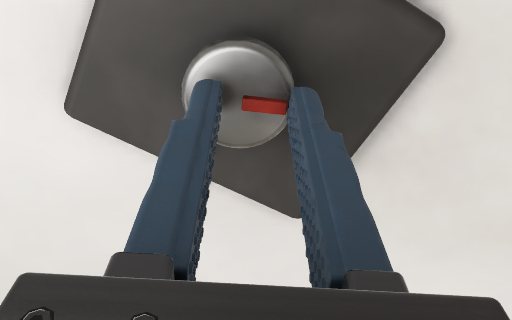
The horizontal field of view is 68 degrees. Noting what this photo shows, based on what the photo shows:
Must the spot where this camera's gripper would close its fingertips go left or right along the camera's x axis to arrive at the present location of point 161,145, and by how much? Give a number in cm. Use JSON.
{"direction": "left", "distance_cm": 5.4}

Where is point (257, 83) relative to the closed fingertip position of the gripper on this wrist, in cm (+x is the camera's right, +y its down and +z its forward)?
(0.1, -0.8, 0.0)

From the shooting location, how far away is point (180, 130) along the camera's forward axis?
12.3 cm

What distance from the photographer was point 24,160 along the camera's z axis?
0.245 metres

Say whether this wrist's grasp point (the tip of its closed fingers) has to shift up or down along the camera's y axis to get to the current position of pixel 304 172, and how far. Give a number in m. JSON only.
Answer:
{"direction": "down", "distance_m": 0.029}

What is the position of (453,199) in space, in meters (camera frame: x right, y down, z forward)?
(0.130, 0.026, 0.252)

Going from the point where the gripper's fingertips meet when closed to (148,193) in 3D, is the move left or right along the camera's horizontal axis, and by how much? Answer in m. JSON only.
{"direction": "left", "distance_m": 0.027}

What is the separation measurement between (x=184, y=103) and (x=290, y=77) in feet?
0.161

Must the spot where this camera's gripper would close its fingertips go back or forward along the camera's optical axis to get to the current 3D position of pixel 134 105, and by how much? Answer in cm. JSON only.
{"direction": "forward", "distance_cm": 4.1}

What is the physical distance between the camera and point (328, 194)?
10.2cm

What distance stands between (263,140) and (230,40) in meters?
0.048

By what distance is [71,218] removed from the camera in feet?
0.884

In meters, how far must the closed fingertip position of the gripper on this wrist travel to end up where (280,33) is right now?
0.042

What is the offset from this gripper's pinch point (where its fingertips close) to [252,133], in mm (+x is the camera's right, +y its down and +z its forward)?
(-1, 13, 13)

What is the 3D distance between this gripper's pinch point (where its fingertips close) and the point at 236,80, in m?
0.012

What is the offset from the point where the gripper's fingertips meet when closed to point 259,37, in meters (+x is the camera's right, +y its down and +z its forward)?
(0.002, -0.034, 0.020)

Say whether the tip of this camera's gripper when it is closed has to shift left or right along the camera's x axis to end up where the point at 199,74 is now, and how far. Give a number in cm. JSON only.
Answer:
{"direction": "left", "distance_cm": 2.4}

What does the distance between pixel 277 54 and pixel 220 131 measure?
4.4 cm

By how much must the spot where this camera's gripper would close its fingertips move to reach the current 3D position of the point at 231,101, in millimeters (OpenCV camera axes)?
(-11, -1, 5)

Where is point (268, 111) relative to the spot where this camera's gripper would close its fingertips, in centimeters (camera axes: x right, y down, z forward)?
(0.6, 0.4, 0.2)
